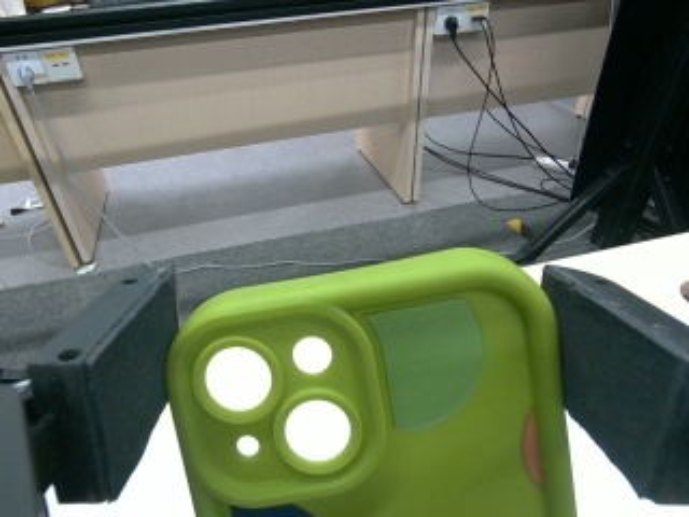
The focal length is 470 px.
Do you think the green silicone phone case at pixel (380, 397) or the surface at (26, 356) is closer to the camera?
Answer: green silicone phone case at pixel (380, 397)
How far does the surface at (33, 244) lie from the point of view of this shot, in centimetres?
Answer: 167
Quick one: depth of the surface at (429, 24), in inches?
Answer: 56
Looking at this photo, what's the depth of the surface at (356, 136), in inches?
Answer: 89
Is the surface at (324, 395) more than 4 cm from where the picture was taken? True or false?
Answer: True
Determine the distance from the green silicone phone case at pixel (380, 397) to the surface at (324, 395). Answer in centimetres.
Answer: 1
